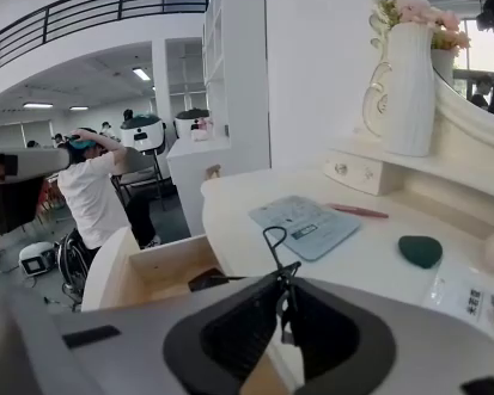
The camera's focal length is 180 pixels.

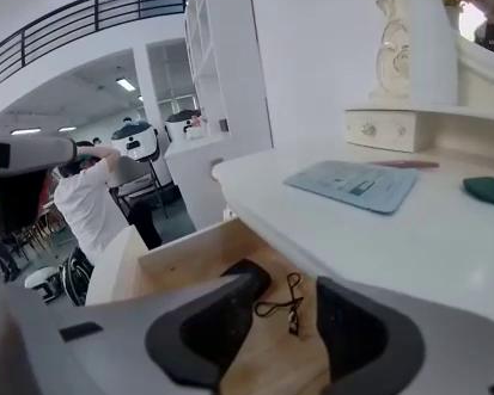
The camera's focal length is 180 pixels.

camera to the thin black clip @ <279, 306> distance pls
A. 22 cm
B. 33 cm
A.
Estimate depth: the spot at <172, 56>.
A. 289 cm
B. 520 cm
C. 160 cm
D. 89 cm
A.
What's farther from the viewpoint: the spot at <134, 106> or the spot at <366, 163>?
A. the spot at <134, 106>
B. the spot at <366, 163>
A.
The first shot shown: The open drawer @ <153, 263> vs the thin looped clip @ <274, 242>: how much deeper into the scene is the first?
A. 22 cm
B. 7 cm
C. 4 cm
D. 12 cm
D.
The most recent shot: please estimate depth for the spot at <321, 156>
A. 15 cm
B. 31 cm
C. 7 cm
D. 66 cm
B.
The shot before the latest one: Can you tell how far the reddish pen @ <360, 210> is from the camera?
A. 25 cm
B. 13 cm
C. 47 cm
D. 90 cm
A.
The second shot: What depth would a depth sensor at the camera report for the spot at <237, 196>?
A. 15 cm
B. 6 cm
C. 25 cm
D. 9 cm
C.
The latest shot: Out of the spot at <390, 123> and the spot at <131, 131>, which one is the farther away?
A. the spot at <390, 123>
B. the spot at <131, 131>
B.
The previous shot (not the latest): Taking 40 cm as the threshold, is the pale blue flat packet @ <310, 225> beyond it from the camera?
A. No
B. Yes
A.
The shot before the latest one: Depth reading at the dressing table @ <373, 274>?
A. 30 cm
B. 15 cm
B.
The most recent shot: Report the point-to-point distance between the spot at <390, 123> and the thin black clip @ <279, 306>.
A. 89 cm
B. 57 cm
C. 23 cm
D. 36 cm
D.
